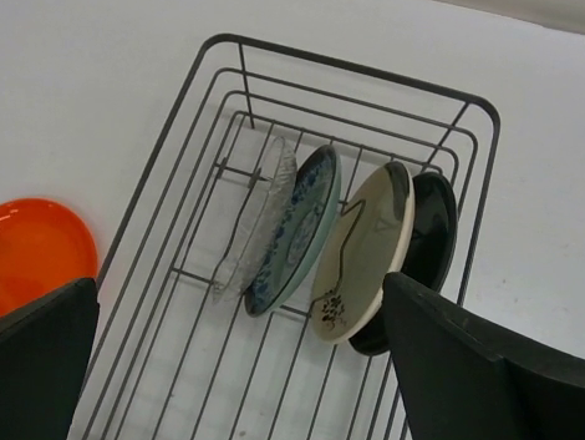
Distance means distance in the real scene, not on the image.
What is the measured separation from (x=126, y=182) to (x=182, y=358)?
187 mm

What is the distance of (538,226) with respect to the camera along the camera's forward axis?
480 millimetres

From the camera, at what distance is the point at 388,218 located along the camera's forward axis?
357 millimetres

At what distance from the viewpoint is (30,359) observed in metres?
0.10

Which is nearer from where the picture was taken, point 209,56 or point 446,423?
point 446,423

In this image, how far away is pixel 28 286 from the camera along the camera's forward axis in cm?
45.3

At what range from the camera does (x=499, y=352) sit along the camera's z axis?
8.7 cm

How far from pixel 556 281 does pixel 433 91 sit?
0.701 ft

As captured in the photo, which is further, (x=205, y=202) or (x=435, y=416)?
(x=205, y=202)

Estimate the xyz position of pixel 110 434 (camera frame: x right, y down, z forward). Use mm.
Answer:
(-160, 189, 419)

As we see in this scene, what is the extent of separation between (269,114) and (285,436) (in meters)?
0.31

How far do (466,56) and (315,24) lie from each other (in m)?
0.17

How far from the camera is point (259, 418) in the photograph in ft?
1.39

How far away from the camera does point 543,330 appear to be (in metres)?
0.45

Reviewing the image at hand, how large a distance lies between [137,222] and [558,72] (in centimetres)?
46.2

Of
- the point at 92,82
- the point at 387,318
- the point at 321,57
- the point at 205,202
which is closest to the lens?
the point at 387,318

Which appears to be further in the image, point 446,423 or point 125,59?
point 125,59

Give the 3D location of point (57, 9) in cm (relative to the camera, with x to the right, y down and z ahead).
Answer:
(-28.0, -25.1, 56.4)

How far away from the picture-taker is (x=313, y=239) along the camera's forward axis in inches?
13.39

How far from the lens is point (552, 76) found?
1.744 ft

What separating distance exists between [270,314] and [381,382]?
0.11m

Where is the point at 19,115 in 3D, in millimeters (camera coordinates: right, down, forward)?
(-301, -115, 519)

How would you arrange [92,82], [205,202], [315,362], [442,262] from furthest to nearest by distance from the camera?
[92,82] > [205,202] > [315,362] > [442,262]
